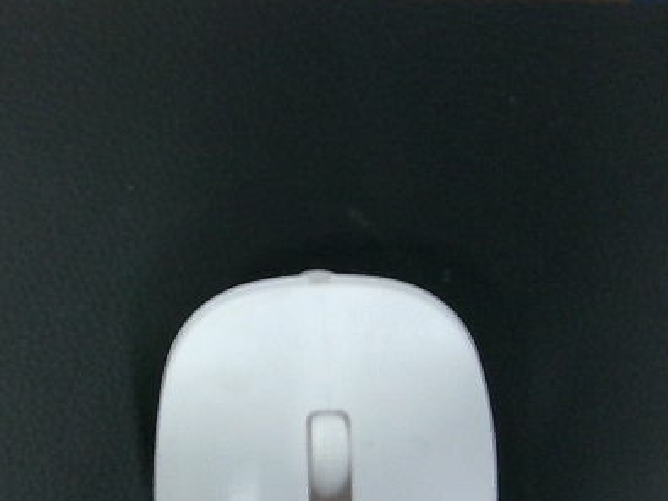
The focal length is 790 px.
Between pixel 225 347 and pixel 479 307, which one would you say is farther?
pixel 479 307

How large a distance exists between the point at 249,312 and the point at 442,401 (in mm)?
37

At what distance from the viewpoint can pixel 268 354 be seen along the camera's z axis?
132 mm

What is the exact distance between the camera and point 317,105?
14.1 centimetres

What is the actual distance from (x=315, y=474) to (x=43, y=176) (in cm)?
7.0

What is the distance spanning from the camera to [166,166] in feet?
0.453

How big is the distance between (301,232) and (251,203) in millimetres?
11

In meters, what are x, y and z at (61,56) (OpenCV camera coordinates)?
(-0.046, -0.033, 0.132)

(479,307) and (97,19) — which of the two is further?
(479,307)

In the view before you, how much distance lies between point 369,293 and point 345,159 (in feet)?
0.085

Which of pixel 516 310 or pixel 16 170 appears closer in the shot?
pixel 16 170

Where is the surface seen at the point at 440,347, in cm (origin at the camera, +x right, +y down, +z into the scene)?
(1.8, 1.7, 13.8)

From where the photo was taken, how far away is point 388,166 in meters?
0.145

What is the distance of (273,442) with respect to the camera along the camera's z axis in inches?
5.21

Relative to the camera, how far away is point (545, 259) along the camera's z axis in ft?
0.504

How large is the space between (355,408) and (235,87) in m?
0.060

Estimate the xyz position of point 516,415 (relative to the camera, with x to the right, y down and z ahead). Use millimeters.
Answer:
(36, 33, 158)

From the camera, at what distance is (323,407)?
13.3 cm

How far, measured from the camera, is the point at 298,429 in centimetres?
13.3

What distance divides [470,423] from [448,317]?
19mm

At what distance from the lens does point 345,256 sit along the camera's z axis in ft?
0.481
